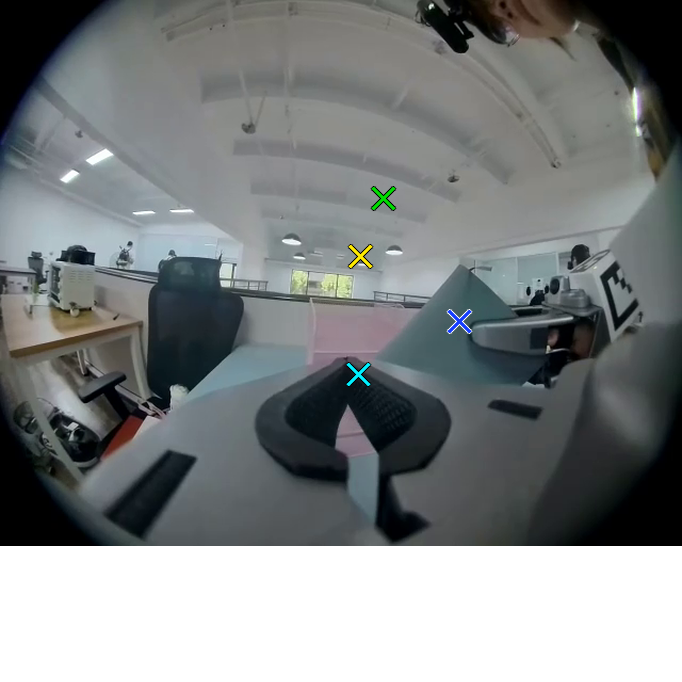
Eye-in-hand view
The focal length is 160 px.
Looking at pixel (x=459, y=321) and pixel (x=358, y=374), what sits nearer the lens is pixel (x=358, y=374).
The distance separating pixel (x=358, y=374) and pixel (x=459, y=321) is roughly 0.4 feet.
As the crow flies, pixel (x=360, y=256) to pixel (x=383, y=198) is 8.7 feet.
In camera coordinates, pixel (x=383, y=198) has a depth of 12.5 feet.
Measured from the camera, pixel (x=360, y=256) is 20.2 feet away.
